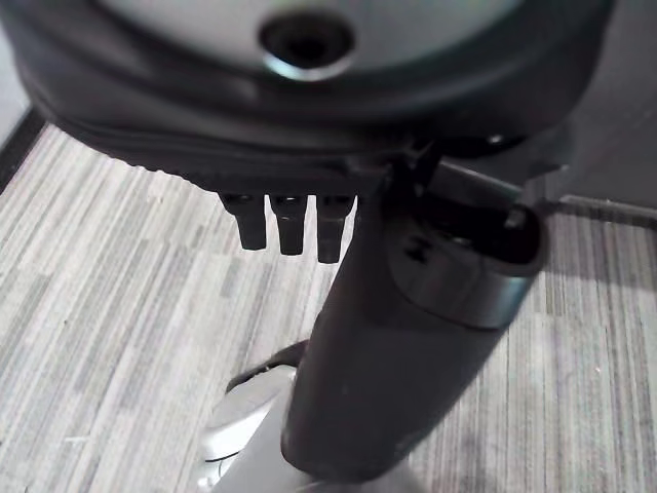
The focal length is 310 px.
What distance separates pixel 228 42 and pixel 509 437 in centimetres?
69.4

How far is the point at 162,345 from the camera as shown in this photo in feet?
2.01

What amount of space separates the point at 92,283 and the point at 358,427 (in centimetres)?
74.6

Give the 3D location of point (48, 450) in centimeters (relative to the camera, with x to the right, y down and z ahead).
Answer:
(-51.5, 35.4, 56.1)

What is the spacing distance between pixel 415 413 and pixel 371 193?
3.17 inches

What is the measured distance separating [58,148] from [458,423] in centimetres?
112.0

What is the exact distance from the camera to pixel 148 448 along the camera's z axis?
55.6 cm

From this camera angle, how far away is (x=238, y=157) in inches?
2.38

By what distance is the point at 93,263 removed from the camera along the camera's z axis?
67.9cm

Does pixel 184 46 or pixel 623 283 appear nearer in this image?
pixel 184 46

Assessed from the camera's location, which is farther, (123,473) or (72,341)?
(72,341)

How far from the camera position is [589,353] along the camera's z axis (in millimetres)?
589

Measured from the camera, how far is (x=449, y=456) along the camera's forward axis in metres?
0.54

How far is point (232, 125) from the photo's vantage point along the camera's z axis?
0.169 feet

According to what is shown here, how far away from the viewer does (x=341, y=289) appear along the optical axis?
0.09 meters

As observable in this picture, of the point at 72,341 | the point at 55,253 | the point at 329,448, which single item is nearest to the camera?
the point at 329,448

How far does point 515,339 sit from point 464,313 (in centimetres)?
65.0

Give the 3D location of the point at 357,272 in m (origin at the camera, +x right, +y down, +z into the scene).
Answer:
(0.007, 0.004, 0.078)

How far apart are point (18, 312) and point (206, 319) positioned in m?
0.40

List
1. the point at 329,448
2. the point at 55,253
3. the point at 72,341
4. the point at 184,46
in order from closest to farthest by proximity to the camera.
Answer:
the point at 184,46 < the point at 329,448 < the point at 72,341 < the point at 55,253

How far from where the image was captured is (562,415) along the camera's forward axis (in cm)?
55.1

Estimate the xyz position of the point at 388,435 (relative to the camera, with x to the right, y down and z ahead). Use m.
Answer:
(0.023, 0.070, 0.121)
